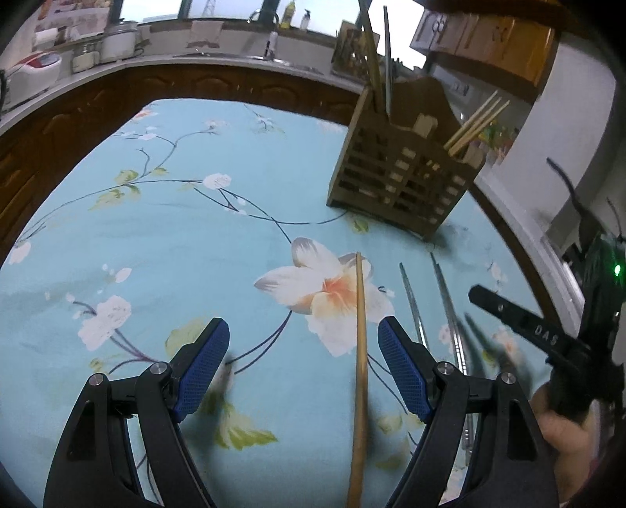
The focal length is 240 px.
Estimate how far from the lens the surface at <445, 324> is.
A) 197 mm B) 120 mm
A
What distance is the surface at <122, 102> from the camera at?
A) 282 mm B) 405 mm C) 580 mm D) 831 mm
D
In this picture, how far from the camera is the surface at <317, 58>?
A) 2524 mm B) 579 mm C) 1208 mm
C
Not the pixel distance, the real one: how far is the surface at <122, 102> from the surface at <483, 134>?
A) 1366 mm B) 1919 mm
B
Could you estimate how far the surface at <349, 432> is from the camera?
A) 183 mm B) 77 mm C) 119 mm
C
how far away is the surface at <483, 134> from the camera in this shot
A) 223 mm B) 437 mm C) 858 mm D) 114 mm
C
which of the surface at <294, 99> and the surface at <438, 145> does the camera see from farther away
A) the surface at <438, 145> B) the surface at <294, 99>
B
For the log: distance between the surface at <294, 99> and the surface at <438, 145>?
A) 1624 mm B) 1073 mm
B
